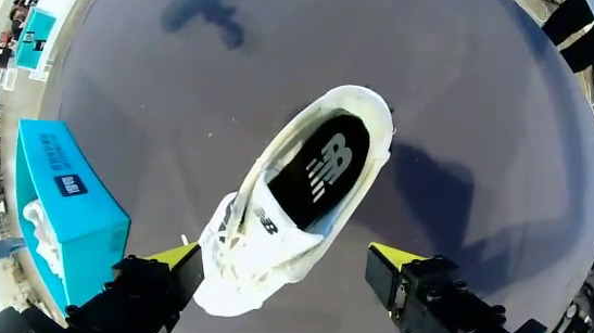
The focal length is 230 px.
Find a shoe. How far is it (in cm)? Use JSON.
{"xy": [267, 233], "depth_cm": 13.7}
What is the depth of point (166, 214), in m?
0.282
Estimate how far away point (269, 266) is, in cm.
13.9
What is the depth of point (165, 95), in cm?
27.6
